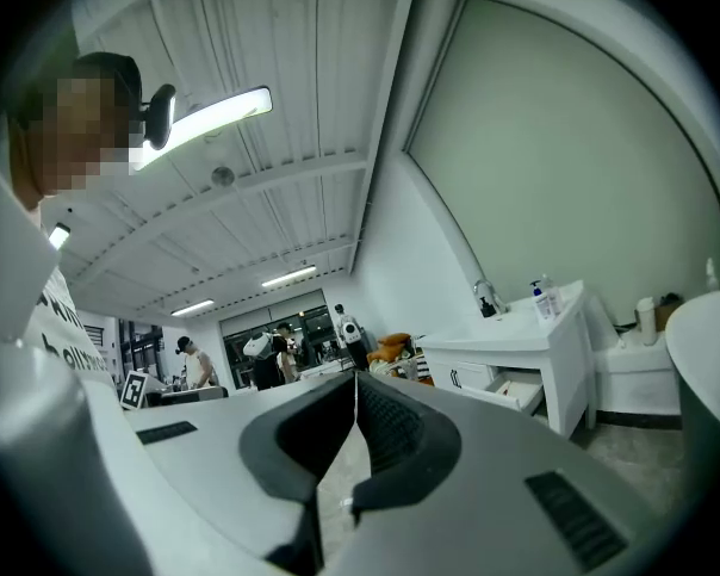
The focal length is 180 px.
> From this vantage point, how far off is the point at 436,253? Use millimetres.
1545
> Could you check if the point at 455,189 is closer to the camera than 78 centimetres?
nope
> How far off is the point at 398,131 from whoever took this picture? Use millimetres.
1383
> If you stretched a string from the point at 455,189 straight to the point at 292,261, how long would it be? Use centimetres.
303.1
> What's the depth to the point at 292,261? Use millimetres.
3419
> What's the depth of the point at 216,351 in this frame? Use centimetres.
411.6
